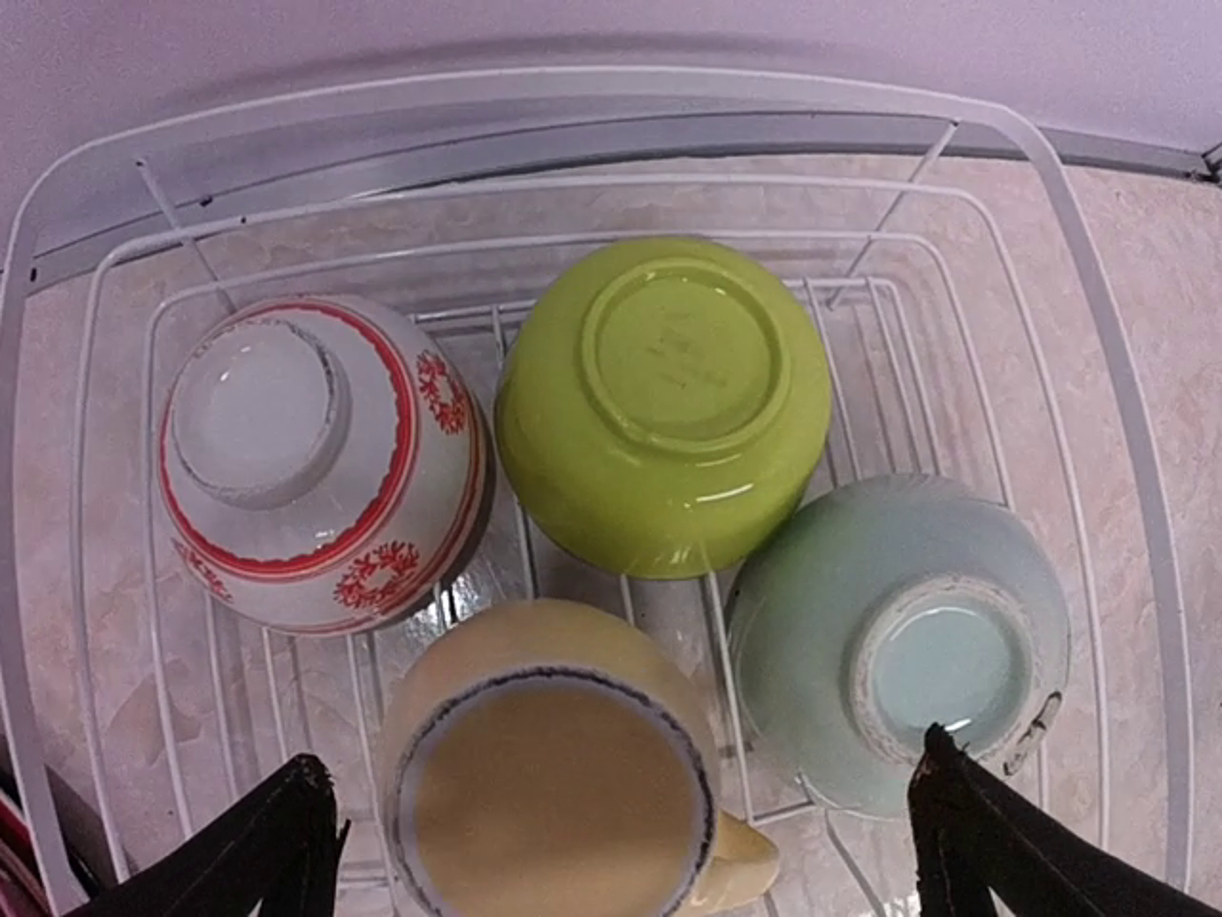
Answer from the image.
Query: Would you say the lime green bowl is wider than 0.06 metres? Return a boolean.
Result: True
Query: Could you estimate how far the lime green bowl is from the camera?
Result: 0.18 metres.
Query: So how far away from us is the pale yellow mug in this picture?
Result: 0.10 metres.
